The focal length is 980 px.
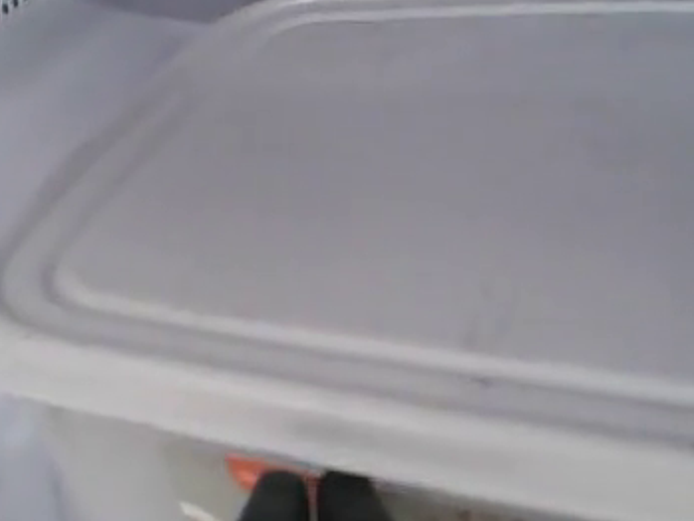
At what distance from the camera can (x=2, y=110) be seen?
273mm

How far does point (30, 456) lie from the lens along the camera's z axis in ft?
0.713

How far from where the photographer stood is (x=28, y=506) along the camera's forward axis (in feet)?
0.677

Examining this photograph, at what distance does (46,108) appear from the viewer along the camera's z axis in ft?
0.938

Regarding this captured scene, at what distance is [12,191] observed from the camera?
268mm
